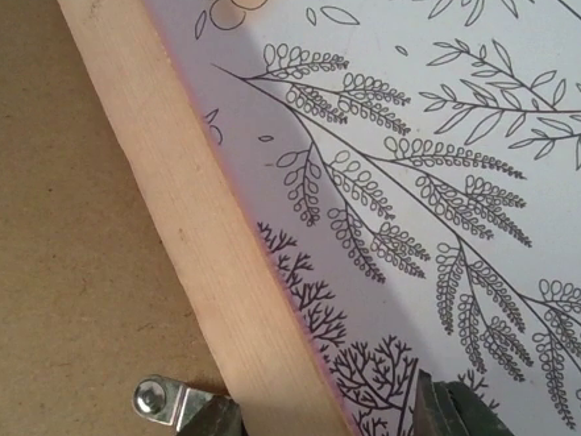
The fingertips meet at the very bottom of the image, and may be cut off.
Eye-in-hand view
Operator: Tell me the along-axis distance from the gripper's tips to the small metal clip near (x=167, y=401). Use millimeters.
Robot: 6
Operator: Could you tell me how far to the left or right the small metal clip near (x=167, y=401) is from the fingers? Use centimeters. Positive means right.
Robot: -2.9
